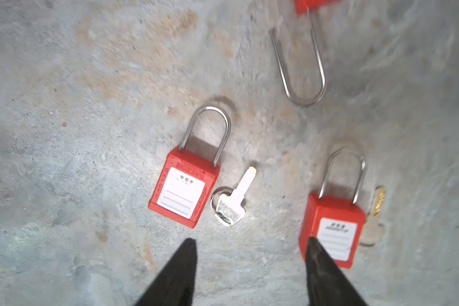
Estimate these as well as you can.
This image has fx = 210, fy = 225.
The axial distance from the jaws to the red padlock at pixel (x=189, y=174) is 6.5 cm.
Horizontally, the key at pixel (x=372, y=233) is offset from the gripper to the right.
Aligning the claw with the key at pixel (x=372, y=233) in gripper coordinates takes 11.0 cm to the right and 6.9 cm down.
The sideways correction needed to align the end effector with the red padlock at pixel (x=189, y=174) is 3.9 cm to the left.
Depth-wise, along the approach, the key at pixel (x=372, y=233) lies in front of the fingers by 6.4 cm.
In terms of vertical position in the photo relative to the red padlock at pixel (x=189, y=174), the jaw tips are further down.
